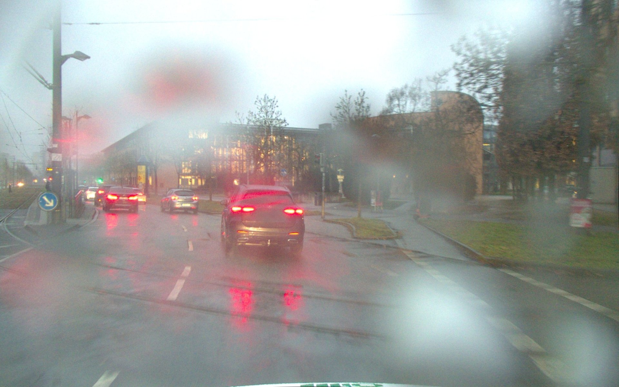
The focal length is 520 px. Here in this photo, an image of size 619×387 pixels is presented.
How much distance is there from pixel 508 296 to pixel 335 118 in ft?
62.0

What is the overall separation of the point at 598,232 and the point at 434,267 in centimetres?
870

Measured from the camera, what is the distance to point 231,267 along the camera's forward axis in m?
11.1

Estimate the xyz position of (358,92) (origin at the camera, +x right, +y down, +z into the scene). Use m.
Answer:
(2.19, -4.61, 25.66)

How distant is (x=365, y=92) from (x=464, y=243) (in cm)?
1267

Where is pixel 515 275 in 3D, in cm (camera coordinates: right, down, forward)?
(367, 148, 951)

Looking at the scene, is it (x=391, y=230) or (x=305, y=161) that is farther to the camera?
(x=391, y=230)

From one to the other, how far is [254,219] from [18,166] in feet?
36.2

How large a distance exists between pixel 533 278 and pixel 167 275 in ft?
21.0

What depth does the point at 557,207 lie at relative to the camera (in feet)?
78.6

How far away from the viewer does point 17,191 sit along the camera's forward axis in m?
17.8

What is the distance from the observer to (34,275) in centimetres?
1793

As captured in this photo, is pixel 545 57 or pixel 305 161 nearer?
pixel 305 161

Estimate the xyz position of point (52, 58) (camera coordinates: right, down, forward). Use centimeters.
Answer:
(-934, -448, 1855)

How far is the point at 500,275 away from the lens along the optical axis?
31.7ft

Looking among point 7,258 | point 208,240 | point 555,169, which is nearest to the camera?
point 208,240

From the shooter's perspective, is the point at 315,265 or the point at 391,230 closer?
the point at 315,265

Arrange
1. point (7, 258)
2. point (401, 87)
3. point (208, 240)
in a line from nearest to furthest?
1. point (208, 240)
2. point (7, 258)
3. point (401, 87)

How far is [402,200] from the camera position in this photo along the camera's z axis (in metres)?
43.5

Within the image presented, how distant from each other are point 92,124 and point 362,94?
497 inches

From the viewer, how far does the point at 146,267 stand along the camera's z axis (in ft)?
31.4

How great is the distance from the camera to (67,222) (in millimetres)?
18529

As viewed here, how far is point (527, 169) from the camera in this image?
23.3 meters
